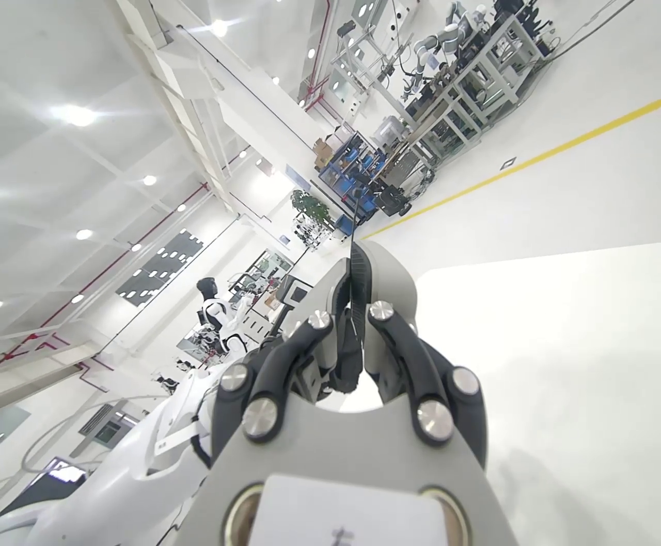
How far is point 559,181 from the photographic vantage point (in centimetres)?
151.6

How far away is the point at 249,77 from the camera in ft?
13.306

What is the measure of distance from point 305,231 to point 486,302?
5743 millimetres

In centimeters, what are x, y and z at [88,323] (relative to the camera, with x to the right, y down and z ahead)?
(-580.2, 150.1, 508.4)

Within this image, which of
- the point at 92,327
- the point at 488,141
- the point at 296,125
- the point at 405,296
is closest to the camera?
the point at 405,296

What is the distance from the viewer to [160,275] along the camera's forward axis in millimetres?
5657

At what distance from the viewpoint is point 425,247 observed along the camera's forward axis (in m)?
2.371

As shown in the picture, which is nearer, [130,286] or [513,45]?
[513,45]

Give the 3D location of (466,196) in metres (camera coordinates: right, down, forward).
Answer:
(1.229, -0.620, 2.424)

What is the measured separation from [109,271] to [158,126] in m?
3.552

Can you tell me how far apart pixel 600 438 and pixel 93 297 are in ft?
25.441

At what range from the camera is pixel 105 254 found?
500.9 cm

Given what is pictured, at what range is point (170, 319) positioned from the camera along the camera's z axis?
547.6 centimetres

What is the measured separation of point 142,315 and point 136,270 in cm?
109.8

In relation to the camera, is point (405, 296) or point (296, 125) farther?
point (296, 125)

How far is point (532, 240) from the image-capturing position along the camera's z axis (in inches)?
54.35

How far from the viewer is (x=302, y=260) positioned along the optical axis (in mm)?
6175

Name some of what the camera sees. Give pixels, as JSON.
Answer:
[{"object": "zip tie", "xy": [354, 227]}]
